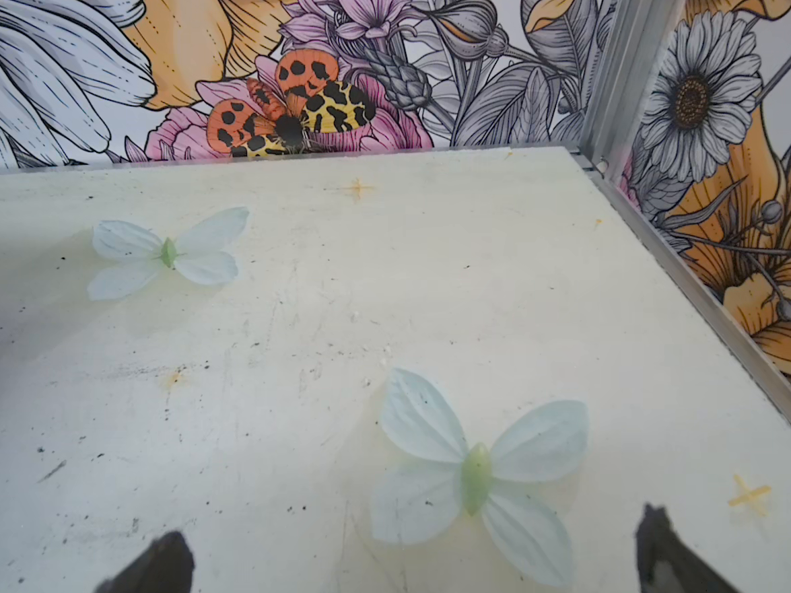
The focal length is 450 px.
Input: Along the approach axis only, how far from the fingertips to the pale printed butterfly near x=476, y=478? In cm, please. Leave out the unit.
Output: 8.3
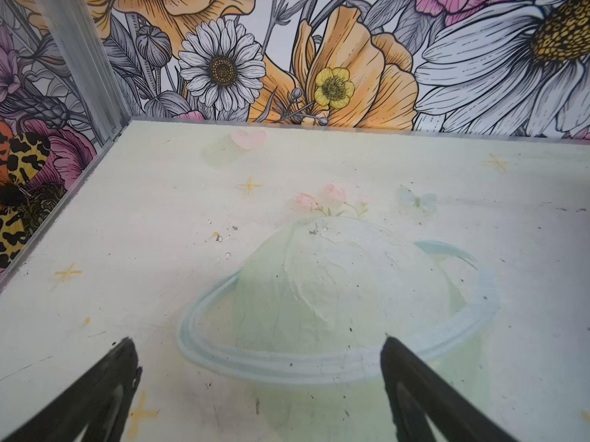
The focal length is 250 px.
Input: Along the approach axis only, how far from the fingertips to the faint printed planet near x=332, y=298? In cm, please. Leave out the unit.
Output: 10.3
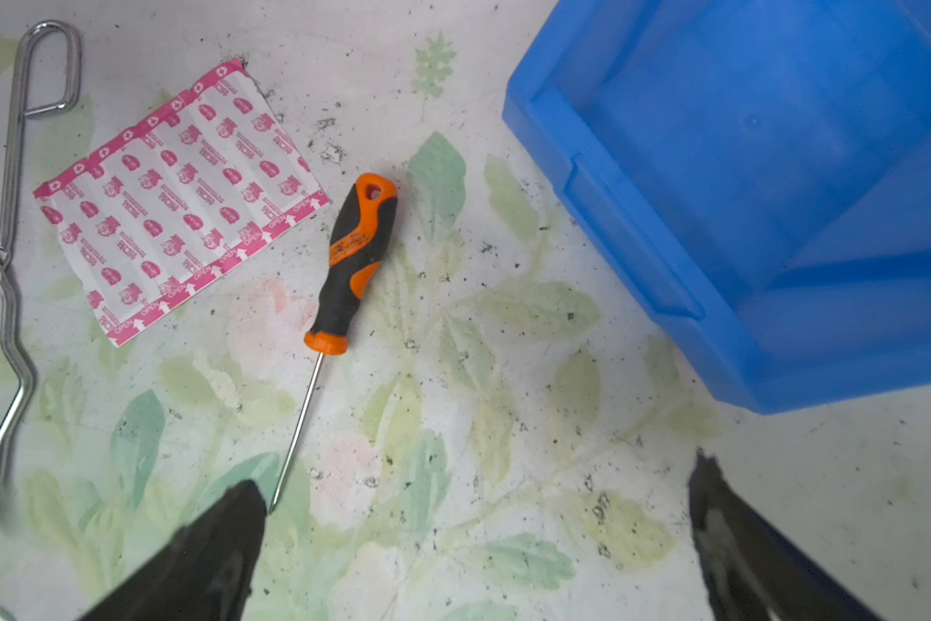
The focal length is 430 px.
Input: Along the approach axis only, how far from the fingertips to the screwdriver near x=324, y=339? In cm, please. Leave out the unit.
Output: 9.6
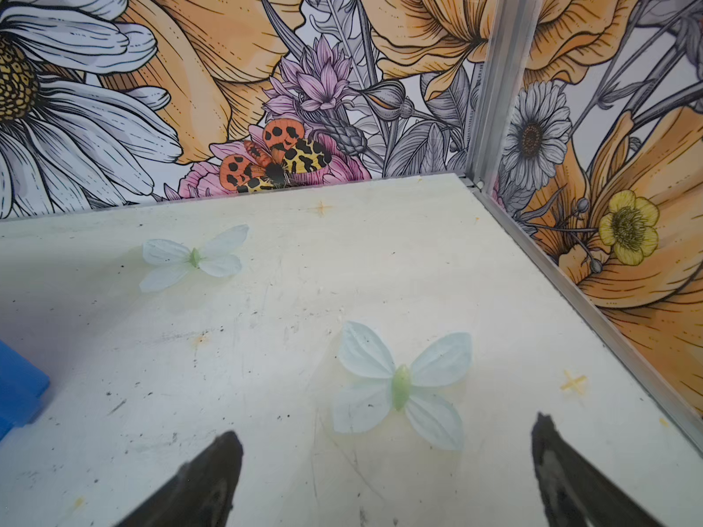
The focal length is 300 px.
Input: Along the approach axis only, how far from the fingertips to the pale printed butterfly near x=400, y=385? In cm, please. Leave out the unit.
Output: 8.8
